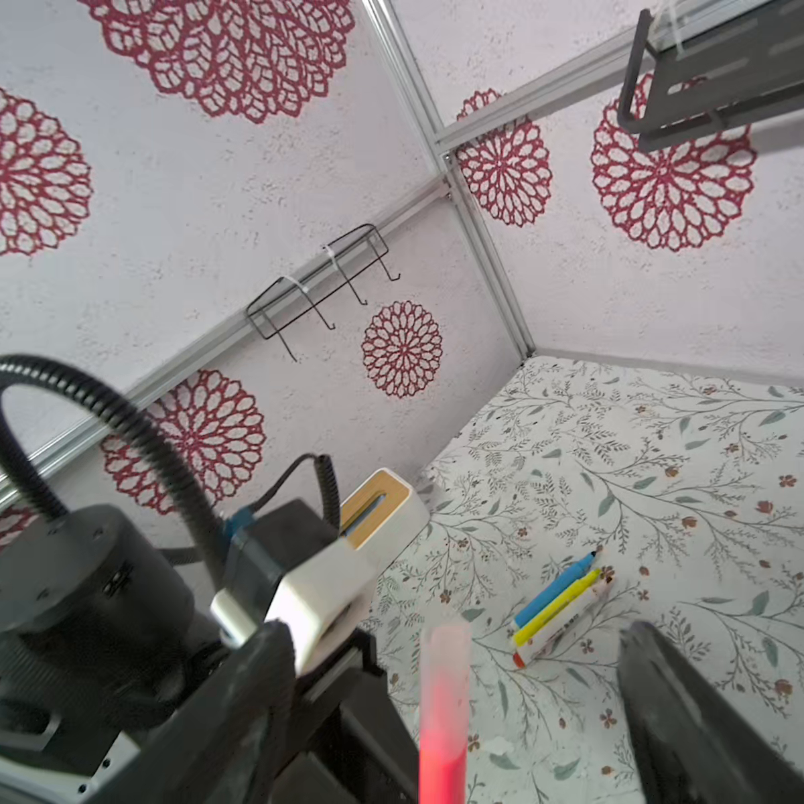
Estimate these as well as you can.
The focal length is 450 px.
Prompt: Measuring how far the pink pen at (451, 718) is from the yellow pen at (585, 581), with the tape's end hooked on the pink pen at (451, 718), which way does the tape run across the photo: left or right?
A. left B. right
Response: B

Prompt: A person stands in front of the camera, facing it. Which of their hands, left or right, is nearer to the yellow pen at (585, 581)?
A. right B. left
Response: B

